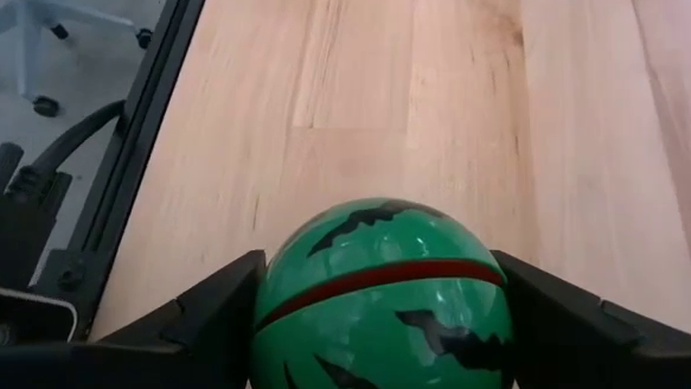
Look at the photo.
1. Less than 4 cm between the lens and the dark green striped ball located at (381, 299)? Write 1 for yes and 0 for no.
0
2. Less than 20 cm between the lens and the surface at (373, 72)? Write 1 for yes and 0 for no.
1
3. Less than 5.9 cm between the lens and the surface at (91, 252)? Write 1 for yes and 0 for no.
0
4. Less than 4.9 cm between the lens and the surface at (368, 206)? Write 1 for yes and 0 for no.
0
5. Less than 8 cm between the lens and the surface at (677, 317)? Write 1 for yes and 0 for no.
0
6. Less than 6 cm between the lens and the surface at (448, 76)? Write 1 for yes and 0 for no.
0
